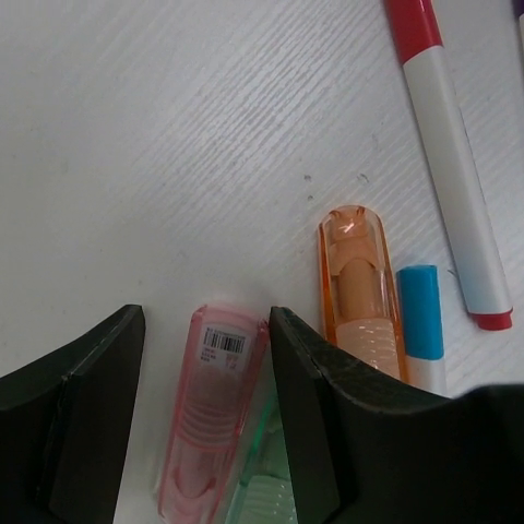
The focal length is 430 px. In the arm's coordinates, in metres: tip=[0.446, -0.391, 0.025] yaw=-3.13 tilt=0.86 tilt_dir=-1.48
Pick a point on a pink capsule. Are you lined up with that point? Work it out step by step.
Pink capsule: pixel (210, 419)
Going straight down, the gripper lands at: (205, 313)
Gap right in the image ~ 0.002 m
Gap up in the image ~ -0.037 m
Image right, in the arm's axes = (cos(yaw), sin(yaw)) = (cos(-3.13), sin(-3.13)) = (-1.000, -0.012)
Image up, in the arm's axes = (-sin(yaw), cos(yaw)) = (0.012, -1.000)
Move = gap right * image right + gap up * image up = 0.002 * (-1.000, -0.012) + (-0.037) * (0.012, -1.000) = (-0.002, 0.037) m
Goal = tip + move = (0.446, -0.391) + (-0.002, 0.037) = (0.444, -0.354) m
Length of the move = sqrt((-0.002)**2 + 0.037**2) = 0.037 m
Lined up (within 0.02 m)? 0.037 >= 0.02, so no
